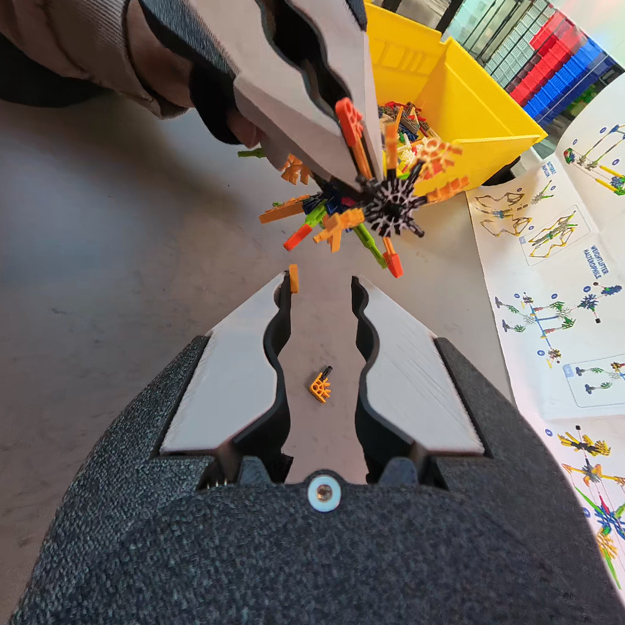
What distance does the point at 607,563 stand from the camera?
7.76 inches

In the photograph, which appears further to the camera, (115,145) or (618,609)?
(115,145)

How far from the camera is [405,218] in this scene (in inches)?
4.50

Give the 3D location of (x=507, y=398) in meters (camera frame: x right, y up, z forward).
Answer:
(0.186, -0.081, 0.266)

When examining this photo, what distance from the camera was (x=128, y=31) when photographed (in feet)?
0.562

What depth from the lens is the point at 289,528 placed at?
4.8 centimetres

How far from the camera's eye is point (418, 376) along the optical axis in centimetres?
8.0

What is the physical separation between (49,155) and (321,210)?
0.636 feet

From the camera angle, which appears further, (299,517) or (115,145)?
(115,145)

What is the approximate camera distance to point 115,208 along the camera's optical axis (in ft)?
0.656

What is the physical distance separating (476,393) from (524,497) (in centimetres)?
2.5

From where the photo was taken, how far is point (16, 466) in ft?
0.423

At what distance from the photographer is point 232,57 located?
0.110 m

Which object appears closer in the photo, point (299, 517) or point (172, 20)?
point (299, 517)

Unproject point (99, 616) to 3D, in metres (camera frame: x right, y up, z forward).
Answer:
(-0.028, -0.041, 0.041)

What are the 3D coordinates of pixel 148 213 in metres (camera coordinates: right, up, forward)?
(-0.114, 0.070, 0.208)

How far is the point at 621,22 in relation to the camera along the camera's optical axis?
278.4 cm

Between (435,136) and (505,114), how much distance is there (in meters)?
0.101

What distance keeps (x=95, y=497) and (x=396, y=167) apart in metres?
0.122

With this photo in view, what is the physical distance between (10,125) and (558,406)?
0.488 m

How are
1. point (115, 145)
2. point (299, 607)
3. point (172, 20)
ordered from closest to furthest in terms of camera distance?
point (299, 607), point (172, 20), point (115, 145)

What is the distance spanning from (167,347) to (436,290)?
254mm

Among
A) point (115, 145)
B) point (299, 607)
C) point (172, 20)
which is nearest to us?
point (299, 607)
